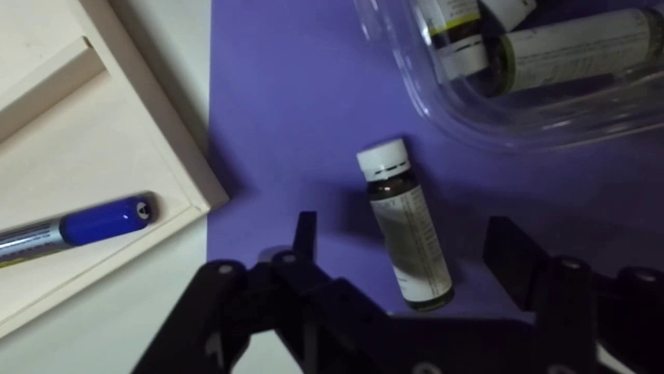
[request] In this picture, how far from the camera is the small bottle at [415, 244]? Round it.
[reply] 17 cm from the camera.
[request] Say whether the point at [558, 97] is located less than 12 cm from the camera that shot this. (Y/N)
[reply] N.
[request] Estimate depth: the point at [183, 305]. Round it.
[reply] 10 cm or so.
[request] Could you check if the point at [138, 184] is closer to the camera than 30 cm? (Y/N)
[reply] Y.
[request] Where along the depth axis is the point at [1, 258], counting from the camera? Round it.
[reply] That's 19 cm.
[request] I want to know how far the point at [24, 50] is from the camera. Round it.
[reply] The camera is 19 cm from the point at [24, 50].
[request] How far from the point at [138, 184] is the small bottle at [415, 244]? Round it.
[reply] Looks like 14 cm.
